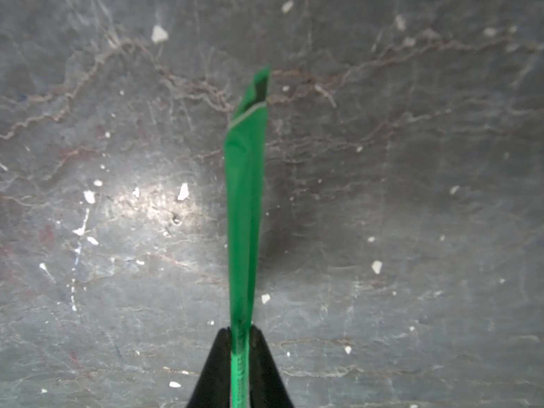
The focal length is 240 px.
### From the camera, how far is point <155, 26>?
about 0.061 m

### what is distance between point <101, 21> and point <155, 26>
about 0.015 m

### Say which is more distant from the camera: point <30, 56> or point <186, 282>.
point <186, 282>

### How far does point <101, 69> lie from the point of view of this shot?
about 0.064 m

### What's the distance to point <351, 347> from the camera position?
about 0.135 m

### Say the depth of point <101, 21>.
about 0.059 m

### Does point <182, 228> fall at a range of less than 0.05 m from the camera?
no

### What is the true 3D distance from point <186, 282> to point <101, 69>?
about 0.084 m

